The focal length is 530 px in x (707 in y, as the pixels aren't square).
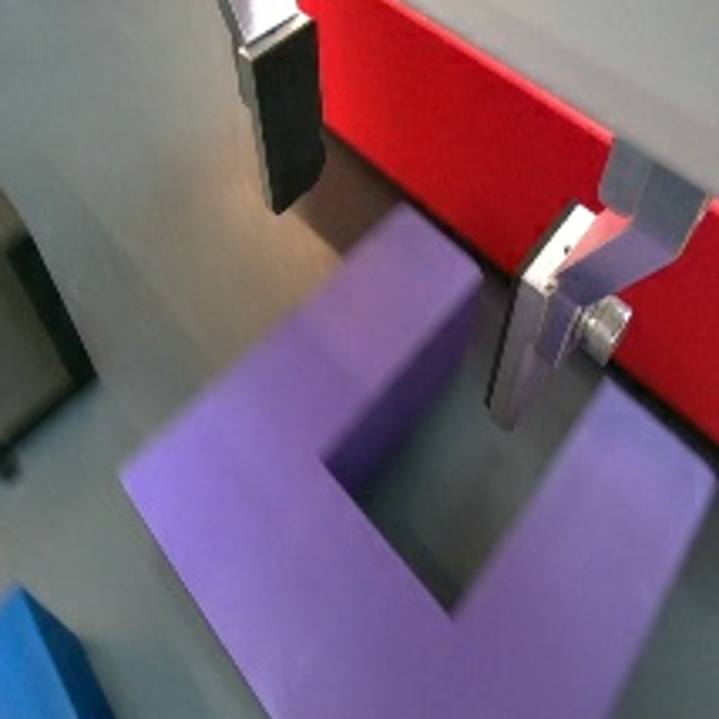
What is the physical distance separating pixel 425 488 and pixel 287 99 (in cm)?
9.3

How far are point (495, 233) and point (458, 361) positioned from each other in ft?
0.127

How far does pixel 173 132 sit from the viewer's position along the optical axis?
0.224 metres

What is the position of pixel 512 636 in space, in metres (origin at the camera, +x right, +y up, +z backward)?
(0.031, -0.042, -0.104)

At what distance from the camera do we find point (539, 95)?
0.490 feet

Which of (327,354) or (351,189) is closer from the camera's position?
(327,354)

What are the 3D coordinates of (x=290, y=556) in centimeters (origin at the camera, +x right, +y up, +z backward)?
(-1.5, -3.1, -11.0)

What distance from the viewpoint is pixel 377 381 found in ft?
0.432

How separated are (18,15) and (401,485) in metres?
0.264

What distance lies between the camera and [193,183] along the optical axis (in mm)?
210

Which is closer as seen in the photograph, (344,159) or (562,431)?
(562,431)

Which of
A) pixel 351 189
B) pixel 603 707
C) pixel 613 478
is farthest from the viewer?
pixel 351 189

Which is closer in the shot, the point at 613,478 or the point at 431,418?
the point at 613,478

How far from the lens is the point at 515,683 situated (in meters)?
0.099

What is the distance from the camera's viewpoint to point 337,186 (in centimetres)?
21.1

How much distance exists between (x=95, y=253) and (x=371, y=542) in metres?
0.139

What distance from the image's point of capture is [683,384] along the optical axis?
155 millimetres

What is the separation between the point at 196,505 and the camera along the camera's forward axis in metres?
0.115

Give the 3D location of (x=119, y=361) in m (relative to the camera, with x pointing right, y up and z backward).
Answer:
(-0.077, -0.001, -0.169)

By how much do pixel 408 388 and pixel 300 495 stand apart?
43 millimetres

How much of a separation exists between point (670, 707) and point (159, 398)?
0.155 m

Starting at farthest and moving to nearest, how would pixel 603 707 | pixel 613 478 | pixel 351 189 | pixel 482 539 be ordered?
1. pixel 351 189
2. pixel 482 539
3. pixel 613 478
4. pixel 603 707

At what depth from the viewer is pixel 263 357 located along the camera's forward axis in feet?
0.441
